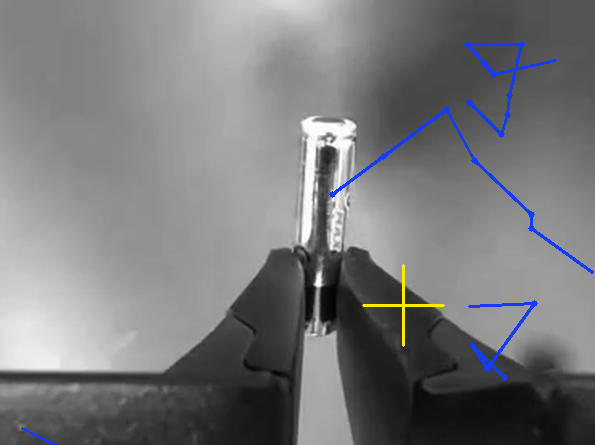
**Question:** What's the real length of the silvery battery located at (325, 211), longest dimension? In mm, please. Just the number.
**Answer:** 43

